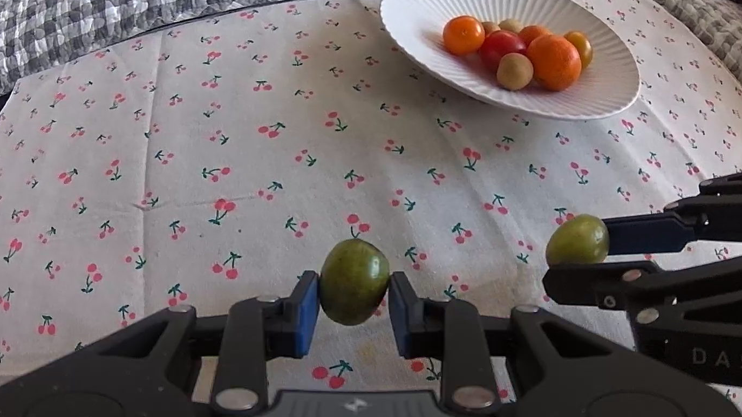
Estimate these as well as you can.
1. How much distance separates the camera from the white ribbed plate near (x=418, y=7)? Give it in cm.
31.1 cm
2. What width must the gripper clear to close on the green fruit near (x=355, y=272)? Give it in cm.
2.5 cm
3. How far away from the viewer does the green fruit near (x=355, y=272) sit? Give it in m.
0.143 m
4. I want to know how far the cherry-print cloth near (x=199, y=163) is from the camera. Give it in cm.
24.3 cm
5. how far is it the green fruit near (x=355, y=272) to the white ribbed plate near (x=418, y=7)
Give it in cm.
25.3 cm
